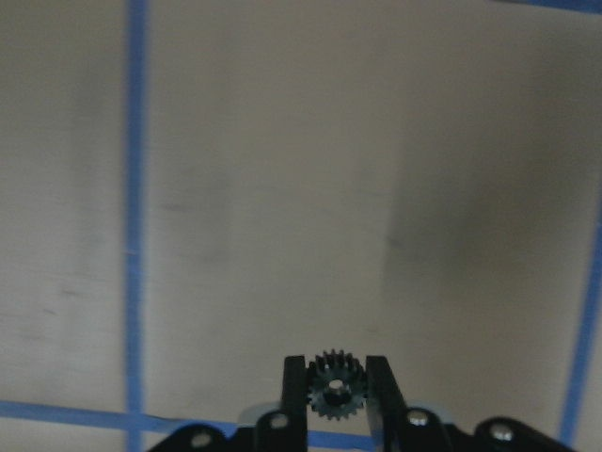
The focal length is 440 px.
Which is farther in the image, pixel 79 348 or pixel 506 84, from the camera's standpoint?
pixel 79 348

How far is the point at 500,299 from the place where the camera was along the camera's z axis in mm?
230

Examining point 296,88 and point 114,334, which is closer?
point 296,88

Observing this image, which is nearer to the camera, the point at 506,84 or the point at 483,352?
the point at 506,84

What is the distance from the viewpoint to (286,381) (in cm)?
13.4

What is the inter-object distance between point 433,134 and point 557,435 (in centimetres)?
18.3

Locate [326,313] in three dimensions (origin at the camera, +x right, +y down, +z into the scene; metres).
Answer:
(0.013, 0.046, 0.231)

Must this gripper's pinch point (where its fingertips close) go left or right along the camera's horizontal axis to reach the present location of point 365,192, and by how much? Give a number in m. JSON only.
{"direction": "right", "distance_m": 0.020}

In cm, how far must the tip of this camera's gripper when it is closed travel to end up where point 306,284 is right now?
7.4

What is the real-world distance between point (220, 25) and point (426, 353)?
0.196 m

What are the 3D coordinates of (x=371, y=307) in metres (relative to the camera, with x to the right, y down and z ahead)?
(0.036, 0.043, 0.230)

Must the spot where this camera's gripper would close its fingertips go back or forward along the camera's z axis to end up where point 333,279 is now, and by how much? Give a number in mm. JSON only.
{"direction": "forward", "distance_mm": 68}

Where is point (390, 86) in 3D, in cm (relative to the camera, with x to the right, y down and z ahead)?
(4.2, -6.8, 21.2)

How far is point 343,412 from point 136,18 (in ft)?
0.636

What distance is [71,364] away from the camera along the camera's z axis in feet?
0.770

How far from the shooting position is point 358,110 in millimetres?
214

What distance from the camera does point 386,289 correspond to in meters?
0.229

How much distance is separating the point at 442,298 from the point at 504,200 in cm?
6.0

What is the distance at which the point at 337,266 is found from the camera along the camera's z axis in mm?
227

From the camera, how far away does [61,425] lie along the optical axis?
0.240 meters

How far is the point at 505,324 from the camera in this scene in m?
0.232

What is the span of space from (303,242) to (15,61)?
0.539ft

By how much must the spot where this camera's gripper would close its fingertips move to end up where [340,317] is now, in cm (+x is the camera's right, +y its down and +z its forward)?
(0.8, -0.9, 7.1)

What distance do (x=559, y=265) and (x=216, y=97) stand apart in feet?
0.637

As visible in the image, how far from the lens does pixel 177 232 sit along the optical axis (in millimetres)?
223
